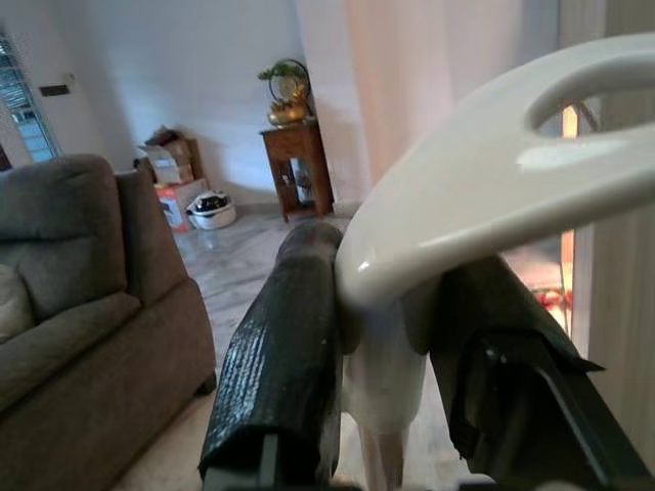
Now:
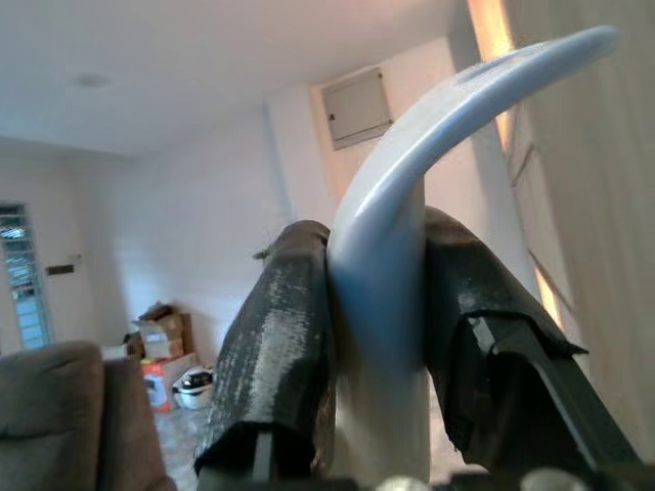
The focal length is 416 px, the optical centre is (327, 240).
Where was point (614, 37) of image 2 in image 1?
out of view
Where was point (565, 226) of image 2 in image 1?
[620, 17]
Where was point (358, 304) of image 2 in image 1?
moved
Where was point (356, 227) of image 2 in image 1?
moved
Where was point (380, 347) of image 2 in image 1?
moved
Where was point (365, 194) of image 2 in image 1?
moved
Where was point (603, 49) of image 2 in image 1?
out of view
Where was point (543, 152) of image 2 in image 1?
out of view
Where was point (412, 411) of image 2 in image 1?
on the gripper
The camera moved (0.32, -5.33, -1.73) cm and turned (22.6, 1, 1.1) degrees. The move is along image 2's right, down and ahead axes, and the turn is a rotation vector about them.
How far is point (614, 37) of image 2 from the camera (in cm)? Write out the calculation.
Same point in image 1: out of view, so can't triangulate
Depth by eye: about 6.0 cm
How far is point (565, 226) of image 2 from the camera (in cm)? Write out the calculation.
Same point in image 1: (620, 17)
Lens distortion: small
Corrected for the turn = (620, 17) rotated by (-22.6, -1, -1.1) degrees = (574, 196)
Disparity in y = 196 - 226 = -30 px
Pixels from centre = 196 - 240 = -44 px
Depth = (focal length * move down - pixels from centre * move ahead) / disparity = (416 * (-5.33) - (-44) * (-1.73)) / (-30) = (-2217.28 - 76.12) / (-30) = -2293.4 / (-30) = 76.4 cm
